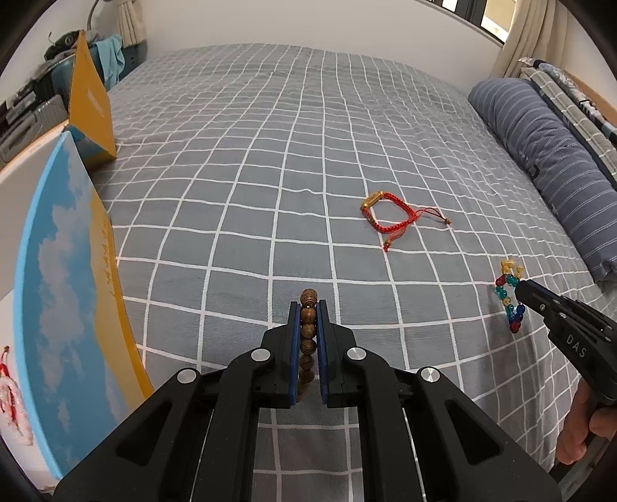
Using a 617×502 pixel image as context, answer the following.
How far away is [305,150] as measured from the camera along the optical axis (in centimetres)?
30.7

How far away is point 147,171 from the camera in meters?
0.246

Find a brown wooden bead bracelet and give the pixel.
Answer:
(309, 332)

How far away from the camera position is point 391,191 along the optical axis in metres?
0.272

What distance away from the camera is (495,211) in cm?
29.6

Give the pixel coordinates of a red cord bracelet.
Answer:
(390, 216)

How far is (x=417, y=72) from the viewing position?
70.1 centimetres

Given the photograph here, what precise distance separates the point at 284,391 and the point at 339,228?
17.7 cm

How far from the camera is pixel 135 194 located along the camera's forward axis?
217 millimetres

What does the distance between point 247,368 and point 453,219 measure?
0.291 meters

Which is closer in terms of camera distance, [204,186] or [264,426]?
[264,426]

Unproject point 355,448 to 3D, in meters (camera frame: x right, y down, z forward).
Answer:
(0.033, 0.132, 0.117)

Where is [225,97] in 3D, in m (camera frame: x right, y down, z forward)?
(-0.184, -0.352, 0.430)

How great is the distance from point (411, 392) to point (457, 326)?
0.151m

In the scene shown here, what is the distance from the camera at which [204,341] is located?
0.471ft

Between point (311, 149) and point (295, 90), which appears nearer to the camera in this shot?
point (311, 149)

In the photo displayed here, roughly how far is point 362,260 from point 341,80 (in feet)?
2.173

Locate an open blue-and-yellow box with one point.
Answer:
(66, 290)

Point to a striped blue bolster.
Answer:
(548, 154)

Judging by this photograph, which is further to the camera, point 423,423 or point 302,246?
point 302,246

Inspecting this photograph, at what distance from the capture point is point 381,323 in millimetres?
169
